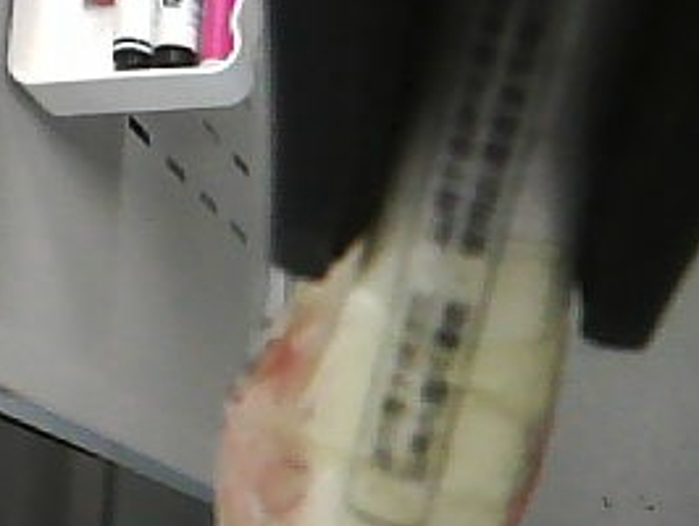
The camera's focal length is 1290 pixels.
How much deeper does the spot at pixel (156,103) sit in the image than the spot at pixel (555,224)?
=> 14.8 in.
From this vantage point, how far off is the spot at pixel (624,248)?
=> 3.3 in.
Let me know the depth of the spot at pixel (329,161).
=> 3.3 in.
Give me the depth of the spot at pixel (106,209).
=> 20.3 in.
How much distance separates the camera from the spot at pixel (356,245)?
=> 3.4 in.
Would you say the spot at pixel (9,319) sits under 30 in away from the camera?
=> Yes.
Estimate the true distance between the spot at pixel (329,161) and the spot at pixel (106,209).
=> 17.5 in.
